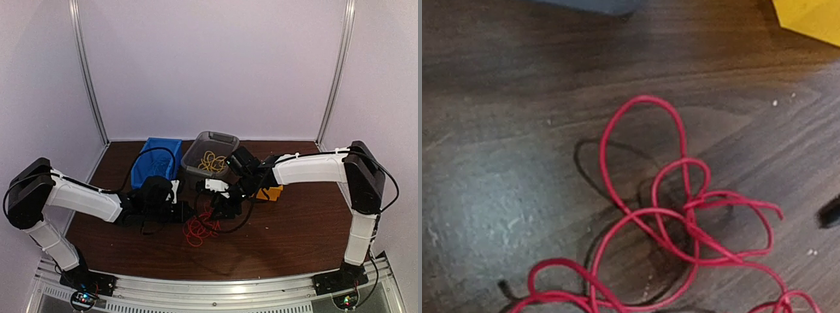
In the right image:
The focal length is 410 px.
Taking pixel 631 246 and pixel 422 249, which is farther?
pixel 631 246

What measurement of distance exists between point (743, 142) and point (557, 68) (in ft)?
0.34

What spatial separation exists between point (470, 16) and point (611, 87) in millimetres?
69

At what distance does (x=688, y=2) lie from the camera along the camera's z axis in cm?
22.0

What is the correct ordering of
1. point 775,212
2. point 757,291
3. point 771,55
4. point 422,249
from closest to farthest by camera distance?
point 422,249, point 757,291, point 775,212, point 771,55

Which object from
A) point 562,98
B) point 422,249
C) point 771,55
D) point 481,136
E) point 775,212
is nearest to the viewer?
point 422,249

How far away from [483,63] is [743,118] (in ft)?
0.44

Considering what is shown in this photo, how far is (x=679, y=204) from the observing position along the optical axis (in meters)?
0.18

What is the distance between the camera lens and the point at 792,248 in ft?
0.68

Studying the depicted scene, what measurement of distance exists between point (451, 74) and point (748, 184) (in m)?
0.15

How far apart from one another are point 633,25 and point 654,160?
0.07 m

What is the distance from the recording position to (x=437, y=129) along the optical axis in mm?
138

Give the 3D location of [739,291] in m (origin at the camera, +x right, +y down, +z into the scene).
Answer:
(0.051, 0.064, 0.181)

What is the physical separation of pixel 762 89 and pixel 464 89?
0.17 meters

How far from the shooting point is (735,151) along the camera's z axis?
0.669ft

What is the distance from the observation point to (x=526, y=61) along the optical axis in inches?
6.40

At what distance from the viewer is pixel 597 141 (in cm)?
16.8

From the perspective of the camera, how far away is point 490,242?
136mm

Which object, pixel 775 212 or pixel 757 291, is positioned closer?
pixel 757 291

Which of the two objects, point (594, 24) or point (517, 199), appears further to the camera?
point (594, 24)

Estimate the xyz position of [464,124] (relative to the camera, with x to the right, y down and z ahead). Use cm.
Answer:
(-6.2, -1.2, 14.3)

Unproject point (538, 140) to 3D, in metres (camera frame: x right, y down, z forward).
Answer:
(-0.036, -0.006, 0.156)

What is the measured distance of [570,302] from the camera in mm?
144
